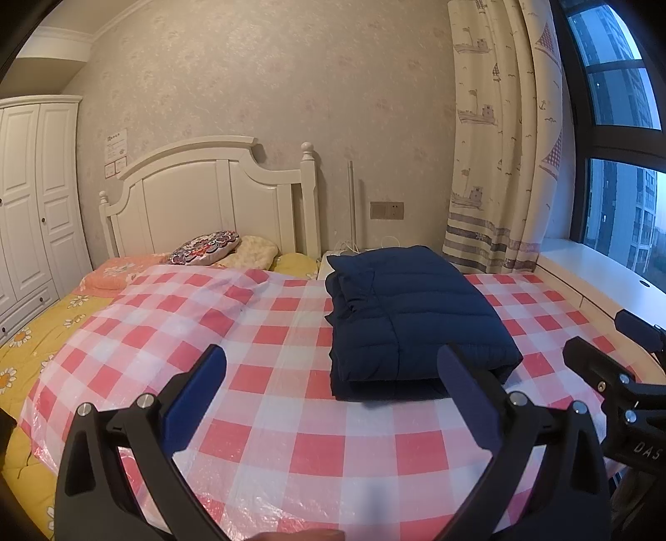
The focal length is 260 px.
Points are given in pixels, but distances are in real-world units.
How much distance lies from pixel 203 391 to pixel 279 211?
1174 mm

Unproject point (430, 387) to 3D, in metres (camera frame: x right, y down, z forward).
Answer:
(0.127, 0.148, 0.297)

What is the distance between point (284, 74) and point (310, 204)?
2.265 feet

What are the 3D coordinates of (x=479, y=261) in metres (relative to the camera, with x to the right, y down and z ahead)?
(0.586, -0.051, 0.915)

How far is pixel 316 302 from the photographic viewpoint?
21.06 inches

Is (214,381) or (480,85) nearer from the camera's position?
(214,381)

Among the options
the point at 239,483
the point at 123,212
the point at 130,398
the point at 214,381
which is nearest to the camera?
the point at 214,381

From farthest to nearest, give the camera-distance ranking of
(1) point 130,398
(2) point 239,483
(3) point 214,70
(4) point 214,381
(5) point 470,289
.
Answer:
1. (3) point 214,70
2. (5) point 470,289
3. (1) point 130,398
4. (2) point 239,483
5. (4) point 214,381

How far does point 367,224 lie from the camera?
1.241 m

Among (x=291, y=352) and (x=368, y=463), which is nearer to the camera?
(x=368, y=463)

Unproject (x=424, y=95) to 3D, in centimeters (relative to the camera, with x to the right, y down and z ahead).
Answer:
(44.3, -86.6, 97.2)

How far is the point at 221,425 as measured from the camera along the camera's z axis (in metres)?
0.262

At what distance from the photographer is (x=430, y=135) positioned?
105.3 centimetres

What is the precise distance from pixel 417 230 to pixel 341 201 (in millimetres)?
410

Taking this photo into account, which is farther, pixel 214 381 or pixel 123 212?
pixel 123 212

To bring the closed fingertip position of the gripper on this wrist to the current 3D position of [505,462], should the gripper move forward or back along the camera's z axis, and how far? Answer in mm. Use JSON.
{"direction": "back", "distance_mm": 90}

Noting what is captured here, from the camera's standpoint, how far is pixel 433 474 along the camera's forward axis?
0.194 meters

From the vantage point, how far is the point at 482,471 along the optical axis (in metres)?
0.178

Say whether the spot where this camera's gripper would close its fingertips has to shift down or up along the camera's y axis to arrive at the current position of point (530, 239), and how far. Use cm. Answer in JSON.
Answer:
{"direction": "up", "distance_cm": 13.3}

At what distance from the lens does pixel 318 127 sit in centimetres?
106.5

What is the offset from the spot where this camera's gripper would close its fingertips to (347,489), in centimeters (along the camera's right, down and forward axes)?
(1.5, 18.1, 6.2)

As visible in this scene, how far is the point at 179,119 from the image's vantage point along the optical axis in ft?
3.347

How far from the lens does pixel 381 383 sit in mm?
303

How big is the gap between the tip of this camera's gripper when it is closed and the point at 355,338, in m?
0.163

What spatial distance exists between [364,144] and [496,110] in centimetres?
62.6

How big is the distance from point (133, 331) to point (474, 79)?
1.341m

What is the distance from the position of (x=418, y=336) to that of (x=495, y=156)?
0.868 metres
